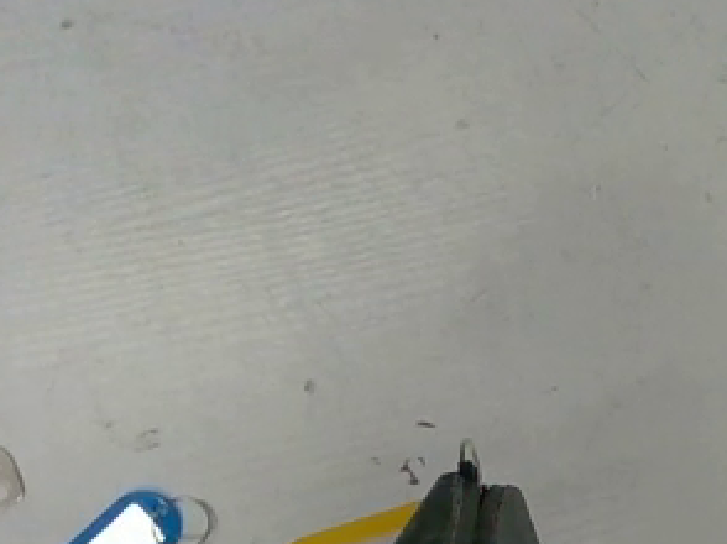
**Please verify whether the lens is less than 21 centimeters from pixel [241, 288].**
No

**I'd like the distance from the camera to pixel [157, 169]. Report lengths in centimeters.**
Approximately 32.0 centimeters

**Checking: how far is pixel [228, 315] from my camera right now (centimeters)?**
Approximately 31.5 centimeters

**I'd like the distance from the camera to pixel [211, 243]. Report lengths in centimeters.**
Approximately 31.8 centimeters

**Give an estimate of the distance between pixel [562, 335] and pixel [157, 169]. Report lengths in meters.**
Approximately 0.137 meters

